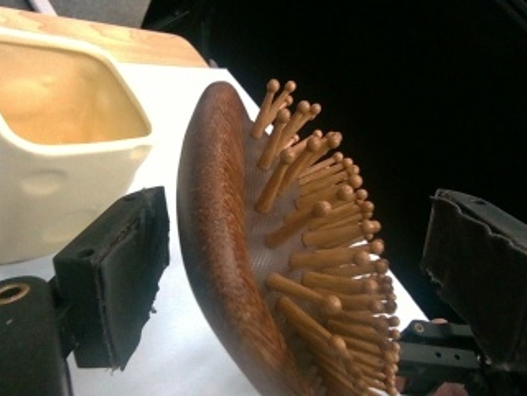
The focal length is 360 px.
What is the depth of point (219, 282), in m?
0.073
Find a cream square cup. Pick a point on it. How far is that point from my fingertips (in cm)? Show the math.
Where the fingertips would meet: at (295, 222), depth ≈ 11.4 cm
Cream square cup: at (25, 185), depth ≈ 16.3 cm
Forward = object depth − fingertip depth = 16.3 − 11.4 = 4.9 cm
Right of the fingertips ≈ -11.9 cm
Down from the fingertips ≈ -1.3 cm
Total distance = √(forward² + right² + down²) = √(4.9² + (-11.9)² + (-1.3)²) = 12.9 cm
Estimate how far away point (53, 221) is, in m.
0.198
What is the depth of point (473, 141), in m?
0.971
